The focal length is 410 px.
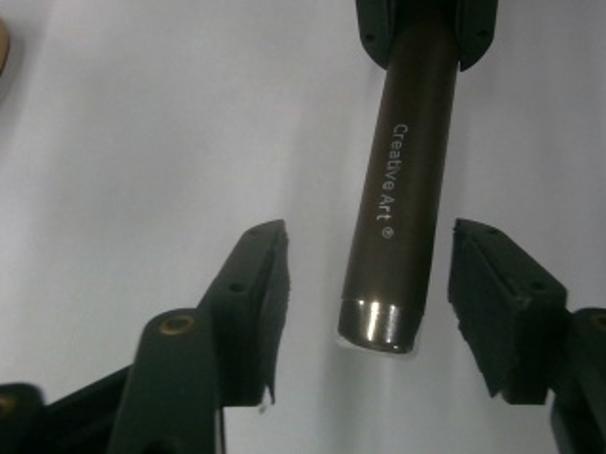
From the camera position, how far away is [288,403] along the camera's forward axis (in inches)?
5.55

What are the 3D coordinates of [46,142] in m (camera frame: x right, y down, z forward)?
(-0.113, -0.037, 0.188)

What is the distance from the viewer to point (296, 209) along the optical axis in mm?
160

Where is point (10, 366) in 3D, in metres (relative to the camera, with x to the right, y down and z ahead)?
(-0.110, 0.053, 0.162)

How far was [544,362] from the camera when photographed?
0.223ft

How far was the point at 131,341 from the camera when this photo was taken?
15.6 centimetres

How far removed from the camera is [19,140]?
0.191 meters

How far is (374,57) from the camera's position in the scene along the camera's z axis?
0.119 m

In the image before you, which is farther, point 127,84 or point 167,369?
point 127,84

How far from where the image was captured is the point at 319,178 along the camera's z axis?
0.531 ft

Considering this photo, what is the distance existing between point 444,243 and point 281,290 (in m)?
0.078

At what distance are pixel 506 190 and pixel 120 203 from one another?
0.153m

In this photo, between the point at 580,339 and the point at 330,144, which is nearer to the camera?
the point at 580,339

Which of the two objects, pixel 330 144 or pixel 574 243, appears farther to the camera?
pixel 330 144

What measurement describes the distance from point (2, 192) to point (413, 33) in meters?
0.180

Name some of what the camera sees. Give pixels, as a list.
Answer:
- silver metal ring (379,322)

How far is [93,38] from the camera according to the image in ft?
0.659

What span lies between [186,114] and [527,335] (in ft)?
0.521
